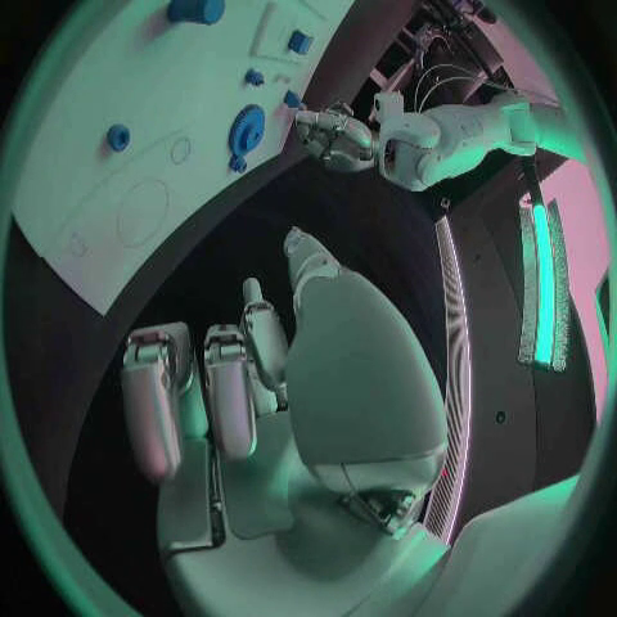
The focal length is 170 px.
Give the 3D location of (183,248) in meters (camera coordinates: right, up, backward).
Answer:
(-0.201, 0.079, -0.238)

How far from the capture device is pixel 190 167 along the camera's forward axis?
14.4cm

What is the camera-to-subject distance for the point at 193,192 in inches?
6.84

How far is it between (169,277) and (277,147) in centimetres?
28.6

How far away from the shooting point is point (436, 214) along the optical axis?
1.947 metres

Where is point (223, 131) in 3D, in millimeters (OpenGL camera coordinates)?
(-96, 168, -149)

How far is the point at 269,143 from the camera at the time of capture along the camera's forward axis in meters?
0.257

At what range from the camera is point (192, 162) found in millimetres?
141

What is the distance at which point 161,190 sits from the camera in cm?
12.4

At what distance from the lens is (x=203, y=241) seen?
282mm

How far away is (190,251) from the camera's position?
0.859 feet

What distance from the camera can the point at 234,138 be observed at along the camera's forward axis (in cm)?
16.5

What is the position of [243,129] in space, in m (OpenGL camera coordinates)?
(-0.075, 0.179, -0.162)
